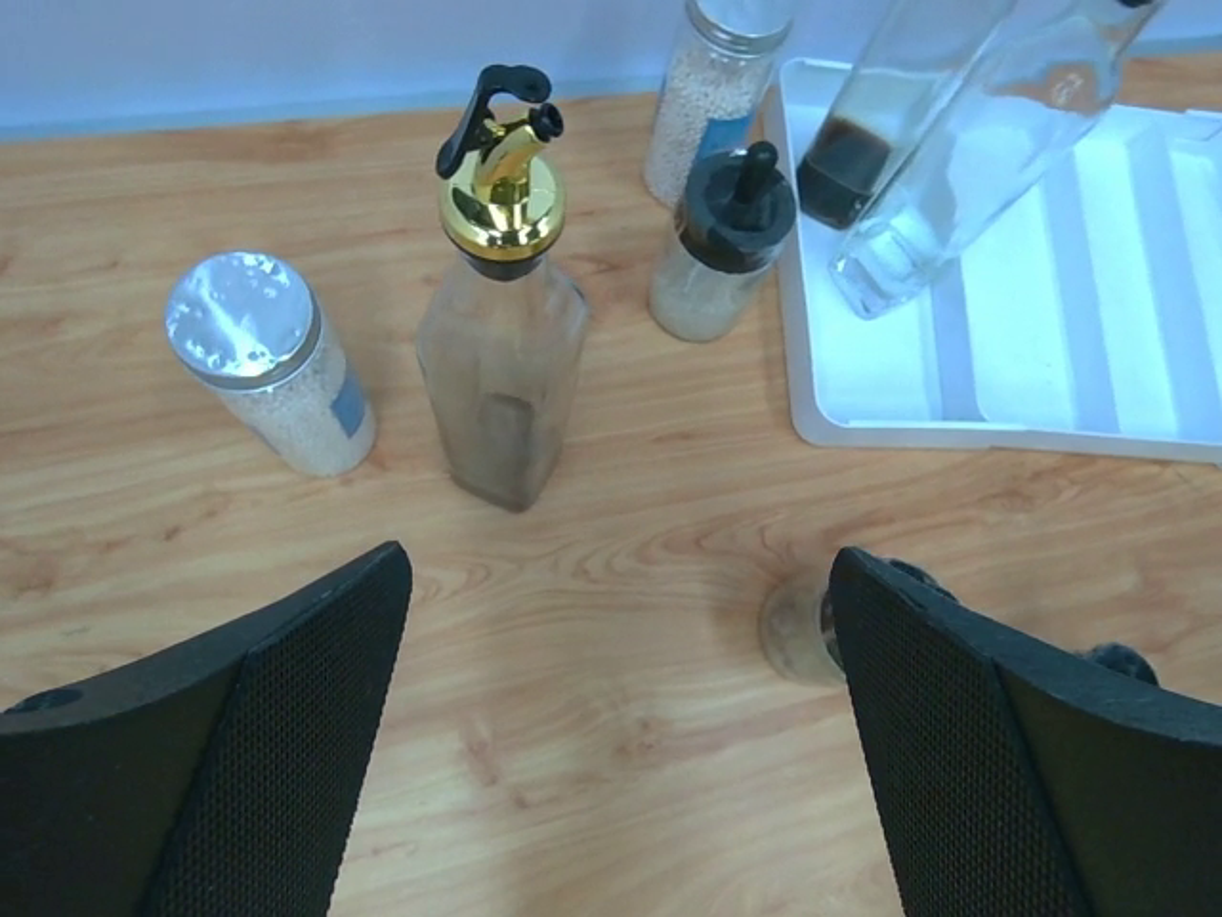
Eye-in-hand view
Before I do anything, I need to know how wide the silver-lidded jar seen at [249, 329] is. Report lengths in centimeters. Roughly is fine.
6 centimeters

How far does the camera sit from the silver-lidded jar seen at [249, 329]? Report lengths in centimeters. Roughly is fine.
I'd say 29 centimeters.

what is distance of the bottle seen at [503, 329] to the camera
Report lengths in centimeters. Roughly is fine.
Estimated at 25 centimeters.

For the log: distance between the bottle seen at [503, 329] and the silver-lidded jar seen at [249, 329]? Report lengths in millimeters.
Looks like 120 millimeters.

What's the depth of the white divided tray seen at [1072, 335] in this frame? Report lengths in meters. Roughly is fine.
0.53 meters from the camera.

